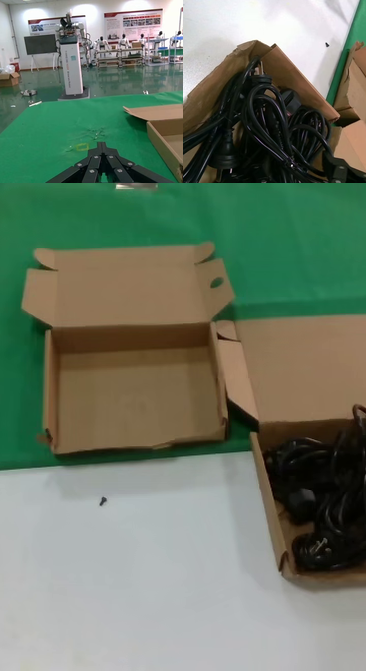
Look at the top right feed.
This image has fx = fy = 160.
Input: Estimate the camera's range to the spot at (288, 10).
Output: about 14.7 inches
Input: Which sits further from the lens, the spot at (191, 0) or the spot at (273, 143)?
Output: the spot at (191, 0)
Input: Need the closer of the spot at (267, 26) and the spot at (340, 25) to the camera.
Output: the spot at (267, 26)
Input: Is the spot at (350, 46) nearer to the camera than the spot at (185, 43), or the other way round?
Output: the spot at (185, 43)
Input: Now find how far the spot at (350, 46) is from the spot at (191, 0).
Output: about 17.3 inches
